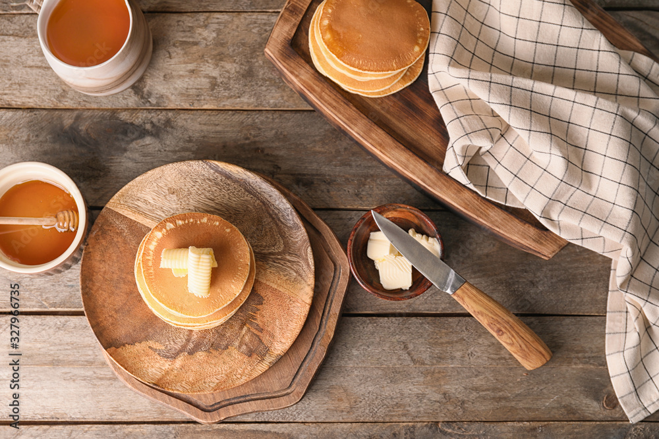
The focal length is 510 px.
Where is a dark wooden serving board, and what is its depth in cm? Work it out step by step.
Pixel: (278, 372)
Edge pixels: (86, 256), (329, 343)
Size in the image = √((329 - 86)² + (343 - 256)²) = 258 px
Physical size ≈ 29.0 cm
Distance from the camera = focal length · physical size / size in the image = 510 · 29.0 / 258 = 57.3 cm
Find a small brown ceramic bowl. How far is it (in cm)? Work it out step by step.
Pixel: (368, 264)
Edge pixels: (371, 293), (406, 205)
Size in the image = √((406 - 371)² + (293 - 205)²) = 95 px
Physical size ≈ 10.7 cm
Distance from the camera = focal length · physical size / size in the image = 510 · 10.7 / 95 = 57.4 cm
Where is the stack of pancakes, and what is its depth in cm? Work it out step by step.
Pixel: (176, 287)
Edge pixels: (138, 285), (252, 257)
Size in the image = √((252 - 138)² + (285 - 257)²) = 117 px
Physical size ≈ 11.8 cm
Distance from the camera = focal length · physical size / size in the image = 510 · 11.8 / 117 = 51.4 cm
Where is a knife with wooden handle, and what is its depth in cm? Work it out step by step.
Pixel: (470, 297)
Edge pixels: (371, 213), (545, 362)
Size in the image = √((545 - 371)² + (362 - 213)²) = 229 px
Physical size ≈ 24.3 cm
Distance from the camera = focal length · physical size / size in the image = 510 · 24.3 / 229 = 54.1 cm
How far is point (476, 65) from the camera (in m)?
0.545
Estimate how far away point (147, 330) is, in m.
0.546
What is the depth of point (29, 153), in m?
0.602
